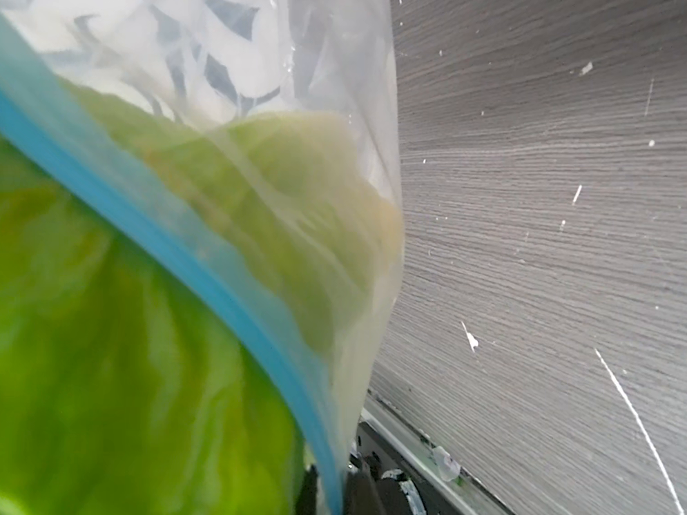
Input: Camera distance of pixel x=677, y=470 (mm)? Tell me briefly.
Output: Roughly 214 millimetres.
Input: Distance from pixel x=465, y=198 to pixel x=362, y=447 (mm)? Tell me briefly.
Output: About 299 millimetres apart.
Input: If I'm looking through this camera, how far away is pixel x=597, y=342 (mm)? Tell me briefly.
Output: Close to 239 millimetres.
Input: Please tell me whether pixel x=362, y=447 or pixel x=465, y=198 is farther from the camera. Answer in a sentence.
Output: Pixel x=362, y=447 sits farther back.
